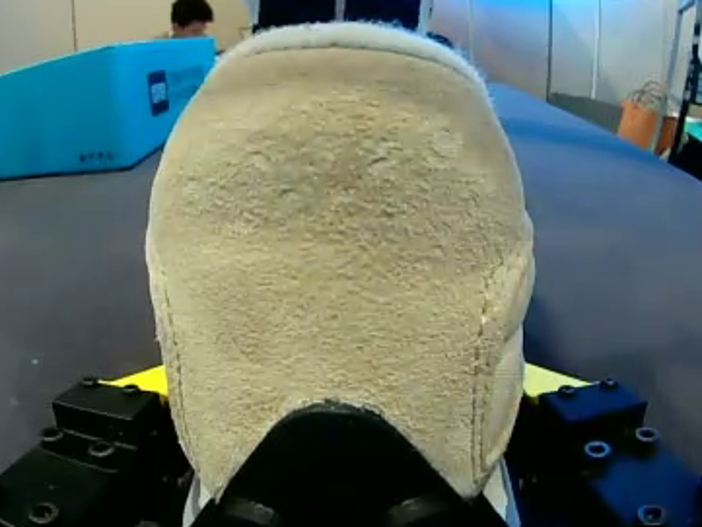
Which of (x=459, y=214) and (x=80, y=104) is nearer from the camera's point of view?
(x=459, y=214)

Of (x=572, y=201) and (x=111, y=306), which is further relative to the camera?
(x=572, y=201)

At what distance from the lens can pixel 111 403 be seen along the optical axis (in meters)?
0.066

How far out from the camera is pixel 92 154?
0.391 meters

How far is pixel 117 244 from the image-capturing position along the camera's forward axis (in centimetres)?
25.4

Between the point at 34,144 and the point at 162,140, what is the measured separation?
177 mm

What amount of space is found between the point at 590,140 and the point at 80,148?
645 mm

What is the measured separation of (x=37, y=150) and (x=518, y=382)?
543 millimetres

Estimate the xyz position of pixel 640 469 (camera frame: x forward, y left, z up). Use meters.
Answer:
(0.050, -0.048, -0.037)

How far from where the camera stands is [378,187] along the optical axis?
0.058 meters

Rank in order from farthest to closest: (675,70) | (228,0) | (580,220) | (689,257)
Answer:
(228,0) → (675,70) → (580,220) → (689,257)

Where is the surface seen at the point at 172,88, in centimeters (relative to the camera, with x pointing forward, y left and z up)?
(49.1, 24.9, 23.4)

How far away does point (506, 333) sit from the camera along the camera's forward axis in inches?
2.55

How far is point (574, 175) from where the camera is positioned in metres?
0.350

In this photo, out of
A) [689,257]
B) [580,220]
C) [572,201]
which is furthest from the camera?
[572,201]

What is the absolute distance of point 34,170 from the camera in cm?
39.8

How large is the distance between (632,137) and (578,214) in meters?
1.576

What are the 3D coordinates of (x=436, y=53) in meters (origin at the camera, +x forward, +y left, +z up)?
(0.057, -0.013, 0.032)

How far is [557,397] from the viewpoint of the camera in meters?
0.071

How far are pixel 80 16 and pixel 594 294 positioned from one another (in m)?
2.705

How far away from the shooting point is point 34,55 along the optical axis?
1.524m

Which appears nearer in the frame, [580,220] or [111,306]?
[111,306]

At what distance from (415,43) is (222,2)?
8.944 feet
